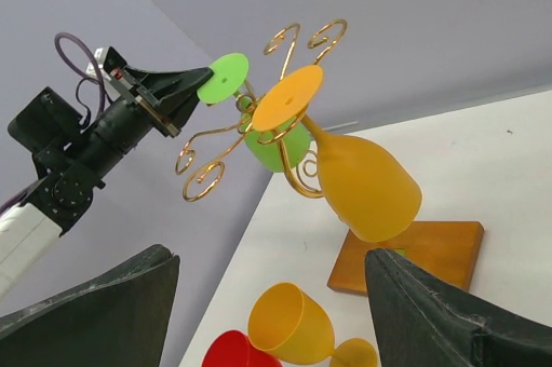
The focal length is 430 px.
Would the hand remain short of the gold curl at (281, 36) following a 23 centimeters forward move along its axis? yes
